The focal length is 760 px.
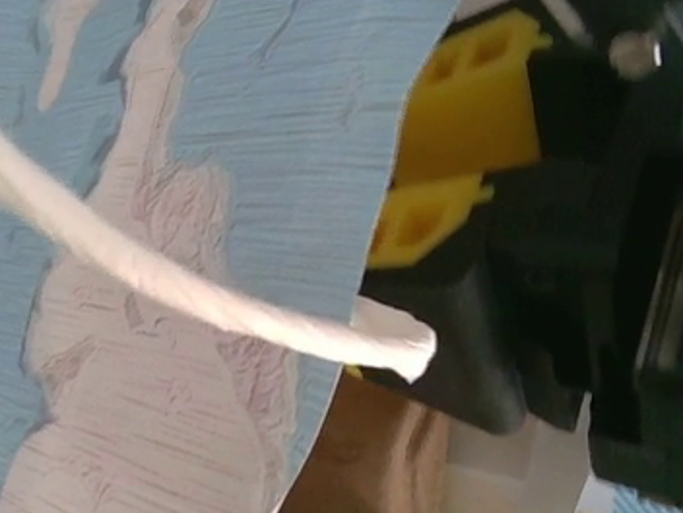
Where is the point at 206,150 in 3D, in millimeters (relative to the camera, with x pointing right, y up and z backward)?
(-22, 17, -121)

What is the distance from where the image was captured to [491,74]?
16.5cm

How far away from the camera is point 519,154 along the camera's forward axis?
0.574 ft

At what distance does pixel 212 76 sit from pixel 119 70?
22mm

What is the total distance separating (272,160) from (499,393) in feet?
0.228

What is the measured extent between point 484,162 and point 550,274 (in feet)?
0.192

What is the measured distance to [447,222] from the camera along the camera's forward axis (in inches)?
5.62

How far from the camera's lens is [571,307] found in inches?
5.11

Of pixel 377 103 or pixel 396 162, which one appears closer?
pixel 377 103

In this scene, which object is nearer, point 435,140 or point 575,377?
point 575,377

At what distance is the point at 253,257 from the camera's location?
110 mm

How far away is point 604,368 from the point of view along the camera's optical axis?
0.133m

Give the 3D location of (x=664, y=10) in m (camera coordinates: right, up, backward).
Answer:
(0.036, 0.027, -0.094)

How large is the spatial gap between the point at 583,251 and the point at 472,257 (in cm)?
1.8

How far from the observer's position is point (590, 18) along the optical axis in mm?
97

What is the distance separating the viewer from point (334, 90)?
113 millimetres

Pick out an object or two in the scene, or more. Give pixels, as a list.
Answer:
- paper bag [162,239]

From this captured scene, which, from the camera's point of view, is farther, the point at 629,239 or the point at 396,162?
the point at 396,162
